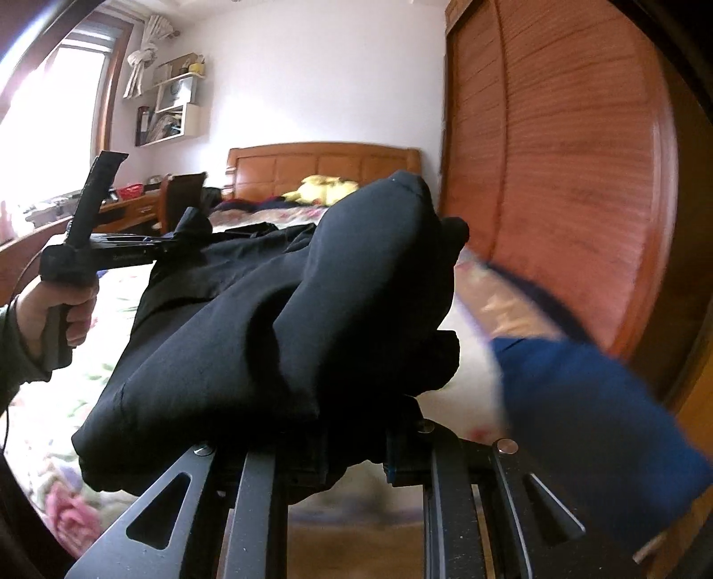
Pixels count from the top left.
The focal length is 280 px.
1. Which is further off, pixel (379, 169) or pixel (187, 206)? Tell me briefly.
Farther: pixel (379, 169)
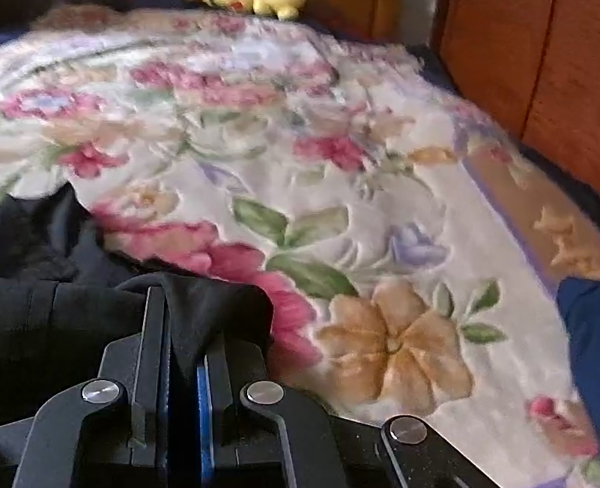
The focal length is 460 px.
2. Which is further off, pixel (172, 54) or pixel (209, 230)? Tell me briefly.
Farther: pixel (172, 54)
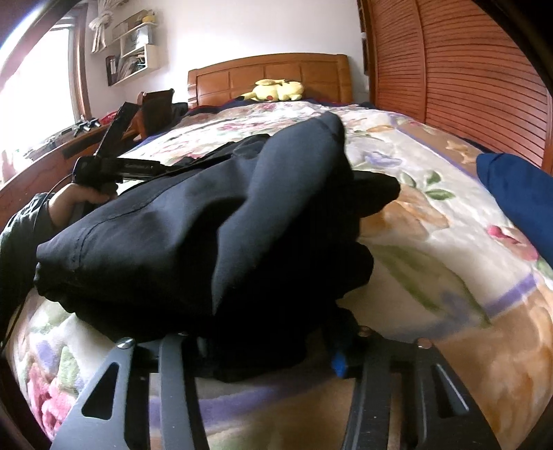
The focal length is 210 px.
3. Which is further off, pixel (139, 287) or pixel (328, 107)? Tell me briefly.
Farther: pixel (328, 107)
